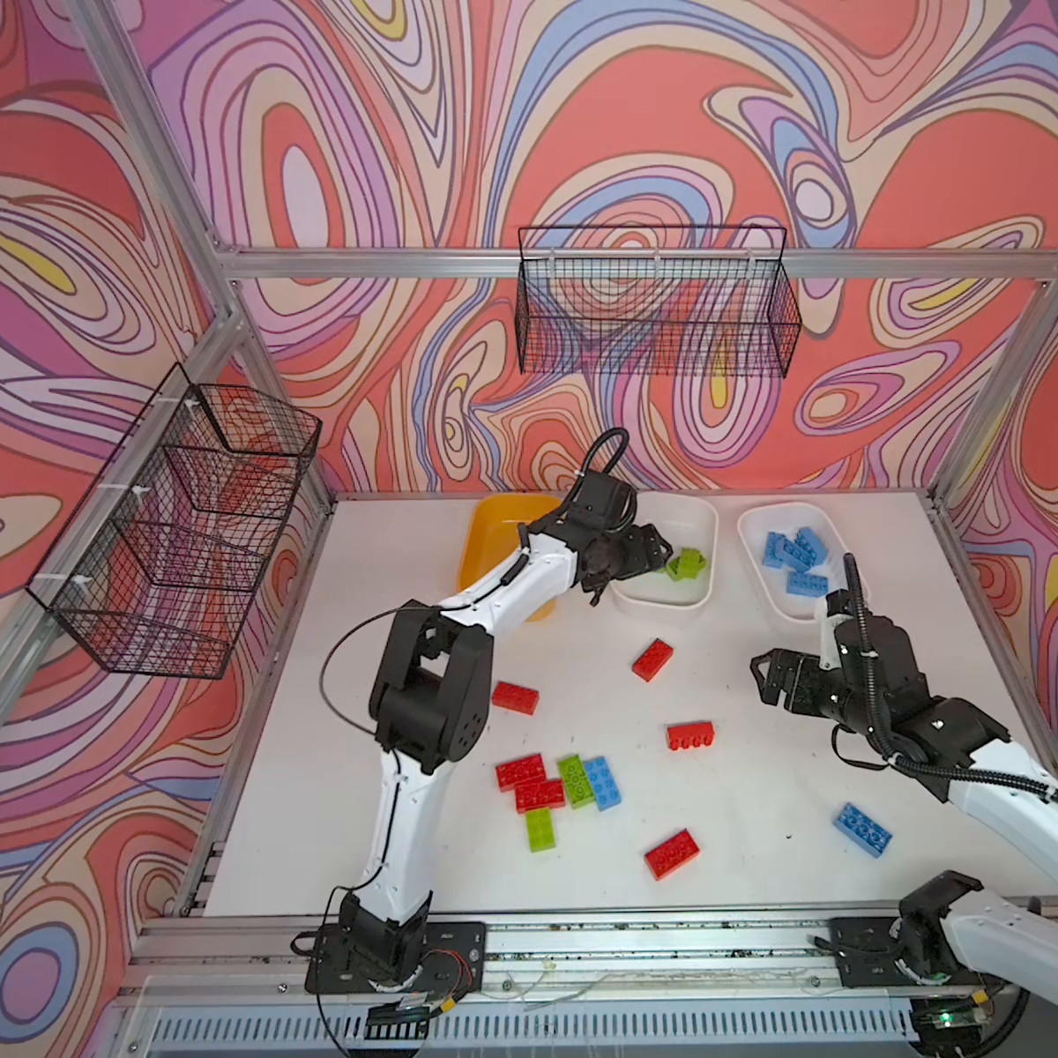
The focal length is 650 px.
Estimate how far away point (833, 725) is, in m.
0.71
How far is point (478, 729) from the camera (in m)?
0.60
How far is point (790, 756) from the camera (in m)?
0.91
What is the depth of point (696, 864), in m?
0.81
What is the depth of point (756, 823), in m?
0.85
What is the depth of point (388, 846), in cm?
61.2
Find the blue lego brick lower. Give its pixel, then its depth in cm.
(802, 555), 111.6 cm
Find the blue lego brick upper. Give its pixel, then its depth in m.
(778, 550), 1.114 m
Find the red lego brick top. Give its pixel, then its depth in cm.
(648, 666), 99.0 cm
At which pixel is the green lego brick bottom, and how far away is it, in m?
(540, 823), 0.833 m
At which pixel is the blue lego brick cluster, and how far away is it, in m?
(601, 773), 0.875 m
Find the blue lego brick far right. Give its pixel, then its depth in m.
(861, 830), 0.825 m
